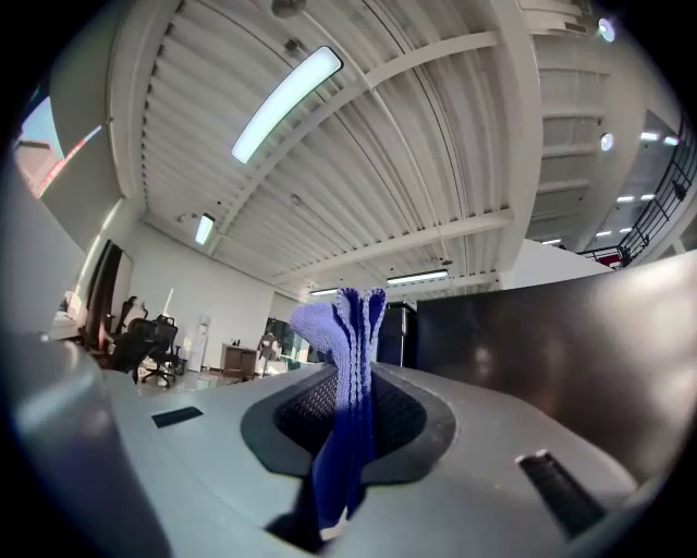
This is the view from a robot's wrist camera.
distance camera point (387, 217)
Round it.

223 cm.

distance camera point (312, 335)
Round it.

10 cm.

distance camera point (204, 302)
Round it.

340 cm.

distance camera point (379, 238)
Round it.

268 cm.

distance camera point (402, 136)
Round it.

104 cm.

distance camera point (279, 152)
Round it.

134 cm.

